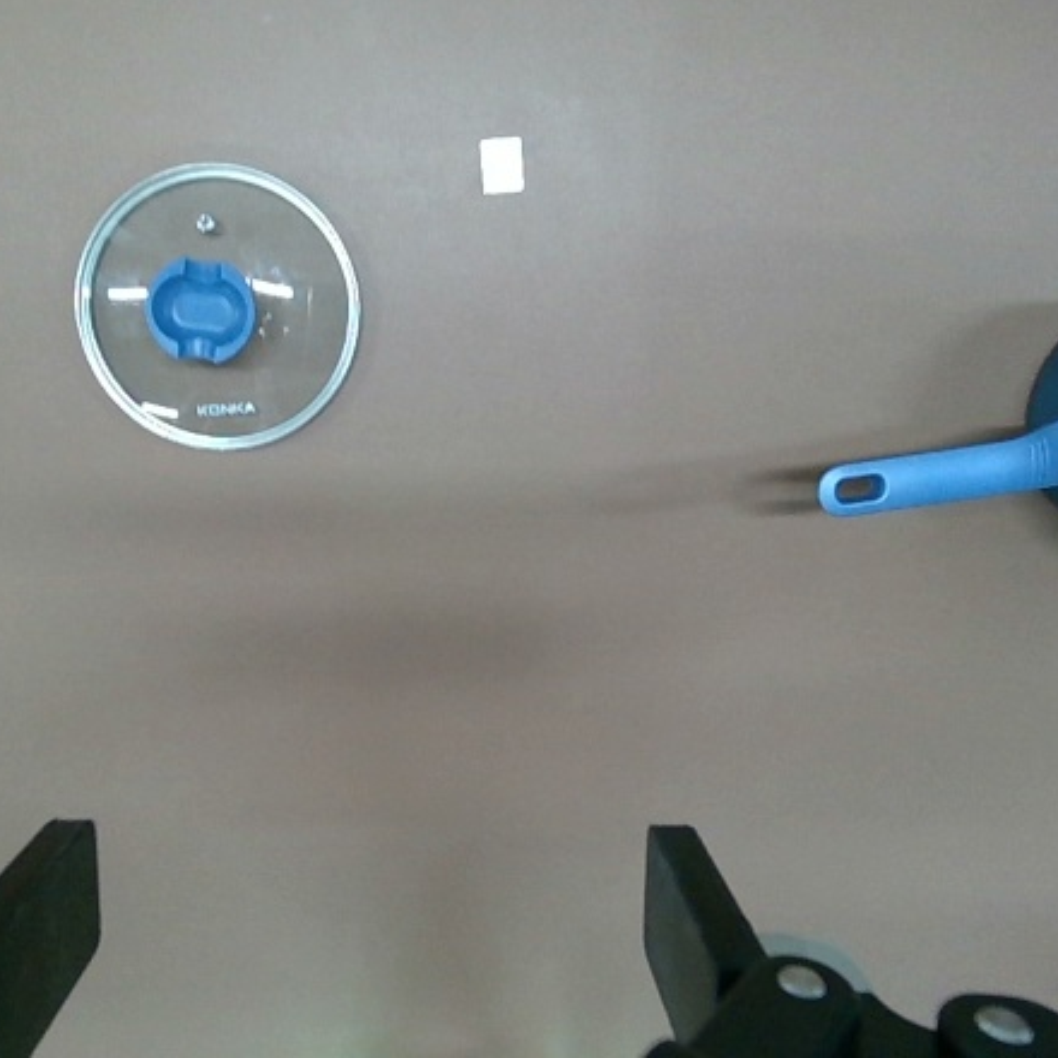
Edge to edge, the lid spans 174 millimeters.
